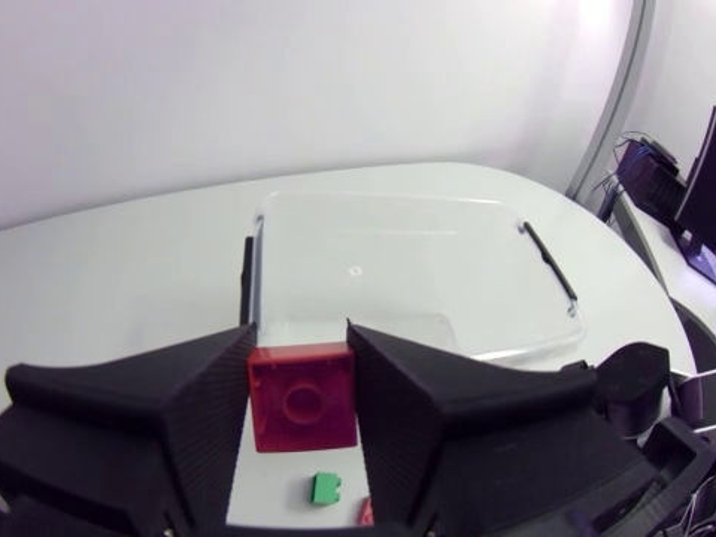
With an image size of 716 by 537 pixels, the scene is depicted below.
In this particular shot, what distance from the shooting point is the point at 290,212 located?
1.007 ft

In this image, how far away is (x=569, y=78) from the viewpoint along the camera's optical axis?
810 millimetres

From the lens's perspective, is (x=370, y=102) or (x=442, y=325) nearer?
(x=442, y=325)

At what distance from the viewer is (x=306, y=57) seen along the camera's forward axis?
0.486m

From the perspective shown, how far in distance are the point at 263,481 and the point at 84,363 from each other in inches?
10.00

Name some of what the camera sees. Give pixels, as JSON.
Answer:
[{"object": "clear container", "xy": [404, 209]}]

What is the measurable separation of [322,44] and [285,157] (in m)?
0.233

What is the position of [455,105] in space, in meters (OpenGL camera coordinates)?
(0.244, 0.375, -0.710)

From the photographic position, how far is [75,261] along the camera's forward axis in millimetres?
387

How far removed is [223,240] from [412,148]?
1.610ft

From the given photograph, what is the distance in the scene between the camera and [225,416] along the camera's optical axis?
0.224 feet

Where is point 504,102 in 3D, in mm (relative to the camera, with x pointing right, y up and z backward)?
(414, 429, -772)

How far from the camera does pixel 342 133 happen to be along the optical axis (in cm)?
63.8

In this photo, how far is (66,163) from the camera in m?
0.397

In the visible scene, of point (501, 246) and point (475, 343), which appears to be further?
point (475, 343)

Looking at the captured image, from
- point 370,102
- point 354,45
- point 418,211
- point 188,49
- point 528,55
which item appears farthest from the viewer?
point 528,55

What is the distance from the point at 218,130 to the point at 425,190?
0.429m

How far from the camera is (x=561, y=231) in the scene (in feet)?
2.289
